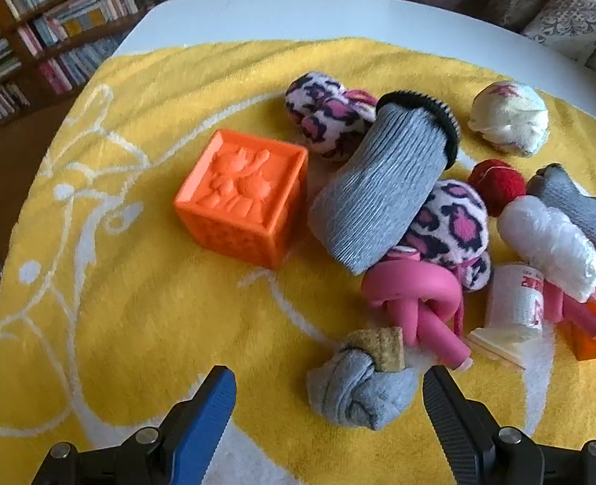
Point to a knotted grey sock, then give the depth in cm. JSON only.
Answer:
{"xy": [361, 394], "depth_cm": 12.9}

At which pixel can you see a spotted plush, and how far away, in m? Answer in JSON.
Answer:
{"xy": [457, 224], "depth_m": 0.144}

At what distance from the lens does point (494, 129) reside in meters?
0.205

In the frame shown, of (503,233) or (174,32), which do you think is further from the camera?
(174,32)

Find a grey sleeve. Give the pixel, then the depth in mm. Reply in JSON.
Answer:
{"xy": [377, 192], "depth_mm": 135}

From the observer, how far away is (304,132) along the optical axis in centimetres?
19.6

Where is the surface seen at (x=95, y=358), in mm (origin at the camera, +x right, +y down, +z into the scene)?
(-129, 67, 166)

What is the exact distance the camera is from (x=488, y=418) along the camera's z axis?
71mm

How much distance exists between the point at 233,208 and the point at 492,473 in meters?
0.142

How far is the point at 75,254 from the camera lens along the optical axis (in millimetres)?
194

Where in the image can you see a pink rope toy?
(409, 304)

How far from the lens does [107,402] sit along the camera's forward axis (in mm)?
155

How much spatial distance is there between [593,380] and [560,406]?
0.140ft

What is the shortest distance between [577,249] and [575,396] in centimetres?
11.6

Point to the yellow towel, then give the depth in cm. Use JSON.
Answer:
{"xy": [139, 293], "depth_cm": 18.3}

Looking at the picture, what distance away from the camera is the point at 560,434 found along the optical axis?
0.137 meters

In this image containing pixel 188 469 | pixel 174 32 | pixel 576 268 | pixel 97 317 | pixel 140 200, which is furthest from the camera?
pixel 174 32

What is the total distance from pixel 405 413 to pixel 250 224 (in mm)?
128

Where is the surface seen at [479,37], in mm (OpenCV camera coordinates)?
(229, -285, 323)

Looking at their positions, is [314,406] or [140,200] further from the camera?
[140,200]

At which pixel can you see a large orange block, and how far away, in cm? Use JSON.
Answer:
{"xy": [243, 195], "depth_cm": 15.4}

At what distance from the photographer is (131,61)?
285 millimetres

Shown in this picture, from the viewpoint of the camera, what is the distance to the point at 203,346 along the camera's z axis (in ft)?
0.558
